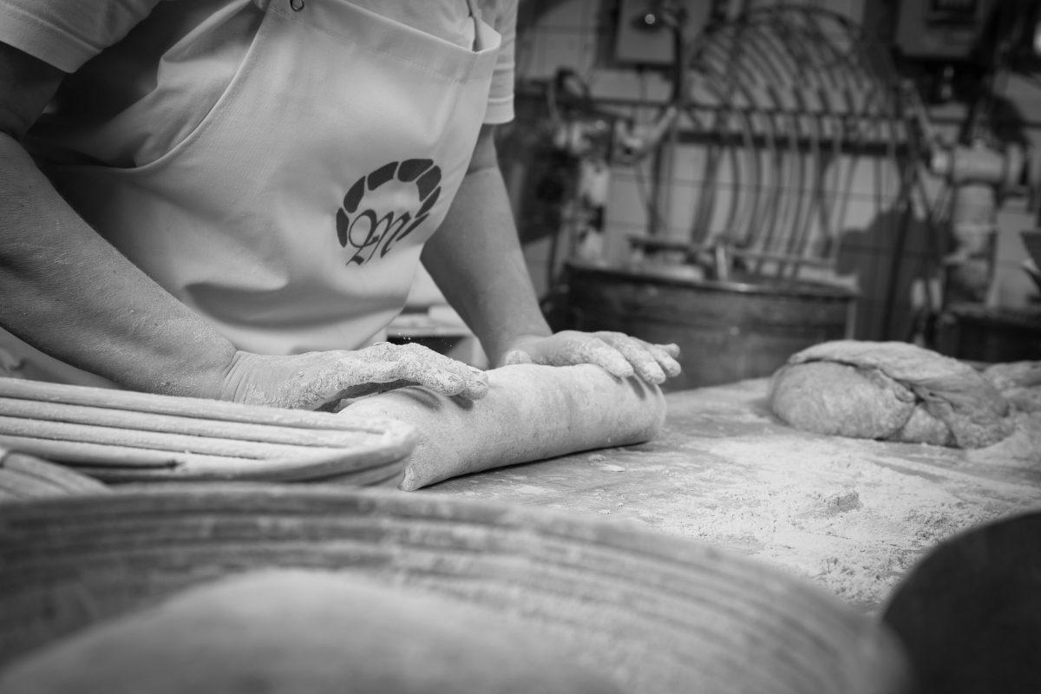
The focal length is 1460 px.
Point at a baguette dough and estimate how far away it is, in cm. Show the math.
Position in the image: (517, 417)
Edges: (343, 411), (664, 402)
Apparent span = sqrt((664 - 343)^2 + (411 - 402)^2) = 321 px
Actual span ≈ 24.8 cm
Depth = focal length * actual span / apparent span = 1460 * 24.8 / 321 = 112.8 cm
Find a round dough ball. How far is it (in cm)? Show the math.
Position in the image: (840, 400)
Edges: (770, 390), (913, 410)
Apparent span = sqrt((913 - 770)^2 + (410 - 390)^2) = 144 px
Actual span ≈ 13.5 cm
Depth = focal length * actual span / apparent span = 1460 * 13.5 / 144 = 136.9 cm
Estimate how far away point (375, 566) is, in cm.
67.2
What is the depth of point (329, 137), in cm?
109.8
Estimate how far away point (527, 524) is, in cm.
67.1
